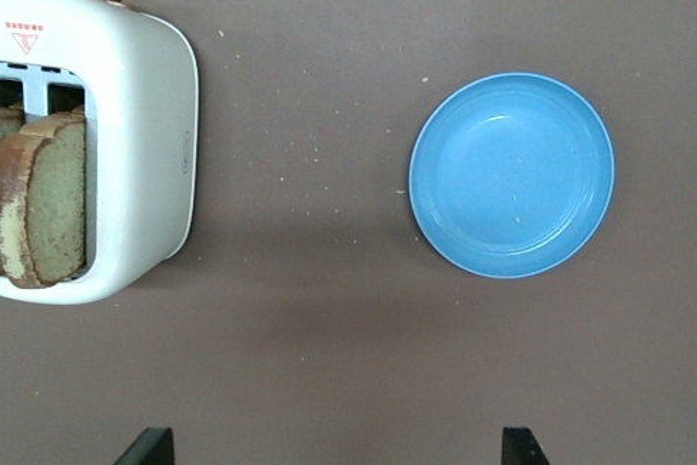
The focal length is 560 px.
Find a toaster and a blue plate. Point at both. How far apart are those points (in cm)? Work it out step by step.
Toaster: pixel (50, 50), depth: about 36.4 cm
Blue plate: pixel (511, 169), depth: about 54.6 cm
Gap in the image plane: about 35.4 cm
Depth gap = 54.6 - 36.4 = 18.2 cm
Straight-line distance = sqrt(gap in the image plane^2 + depth gap^2) = sqrt(35.4^2 + 18.2^2) = 39.8 cm
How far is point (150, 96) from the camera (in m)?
0.41
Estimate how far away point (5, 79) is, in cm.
37.1
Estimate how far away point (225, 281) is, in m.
0.57
